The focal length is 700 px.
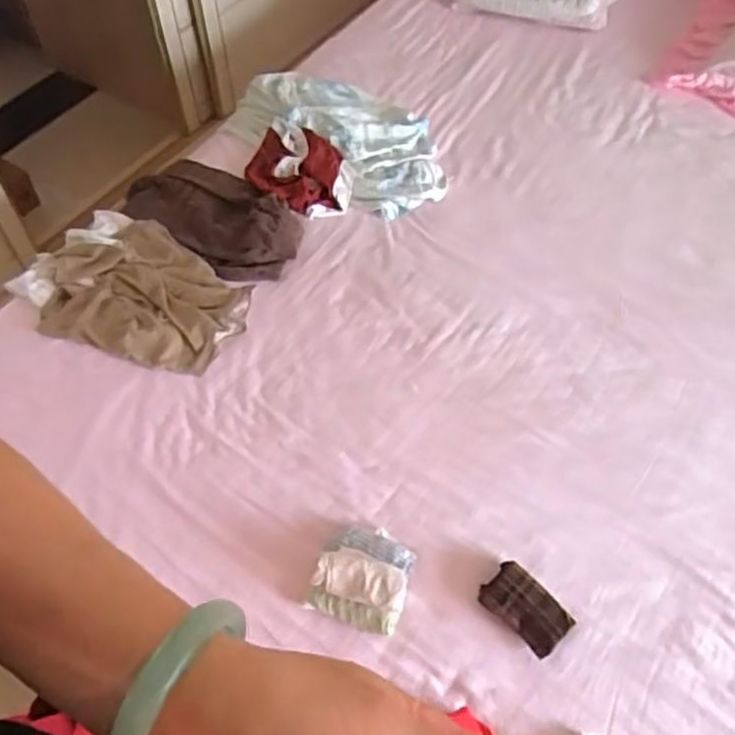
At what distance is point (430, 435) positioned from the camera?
1011mm

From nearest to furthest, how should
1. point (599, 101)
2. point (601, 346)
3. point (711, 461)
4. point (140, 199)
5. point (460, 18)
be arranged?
point (711, 461) < point (601, 346) < point (140, 199) < point (599, 101) < point (460, 18)

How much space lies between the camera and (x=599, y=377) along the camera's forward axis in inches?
42.55

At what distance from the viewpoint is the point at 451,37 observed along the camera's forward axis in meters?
1.591

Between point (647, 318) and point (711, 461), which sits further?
point (647, 318)

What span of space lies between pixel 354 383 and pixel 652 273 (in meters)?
0.541

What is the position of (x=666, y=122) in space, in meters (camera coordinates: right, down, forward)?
(0.593, -0.487, 1.420)

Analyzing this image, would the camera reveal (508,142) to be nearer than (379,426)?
No

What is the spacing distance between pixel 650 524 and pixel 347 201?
0.744m

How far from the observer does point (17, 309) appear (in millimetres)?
1137

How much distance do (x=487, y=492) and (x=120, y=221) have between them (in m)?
0.801

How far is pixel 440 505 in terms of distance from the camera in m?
0.945

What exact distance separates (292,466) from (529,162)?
0.761 meters

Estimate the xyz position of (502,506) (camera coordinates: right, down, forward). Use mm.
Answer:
(180, 186, 946)

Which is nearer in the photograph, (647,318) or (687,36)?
(647,318)

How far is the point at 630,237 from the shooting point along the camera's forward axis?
1230 mm

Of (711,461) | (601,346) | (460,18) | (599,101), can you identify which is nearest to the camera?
(711,461)

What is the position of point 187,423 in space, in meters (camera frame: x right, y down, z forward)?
(-0.268, 0.084, 1.032)

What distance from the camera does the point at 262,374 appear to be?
3.505 feet

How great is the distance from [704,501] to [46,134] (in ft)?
7.179

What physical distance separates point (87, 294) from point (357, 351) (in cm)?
45.9

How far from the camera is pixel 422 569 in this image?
2.989 ft

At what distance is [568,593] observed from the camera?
88.6 centimetres
